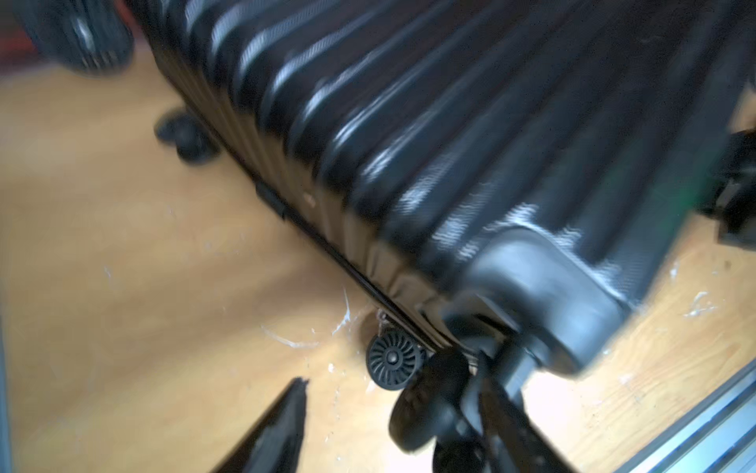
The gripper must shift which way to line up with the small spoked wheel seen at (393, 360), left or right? right
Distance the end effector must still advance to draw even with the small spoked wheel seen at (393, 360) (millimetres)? 126
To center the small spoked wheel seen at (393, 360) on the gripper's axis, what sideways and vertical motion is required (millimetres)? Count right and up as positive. (12, -140)
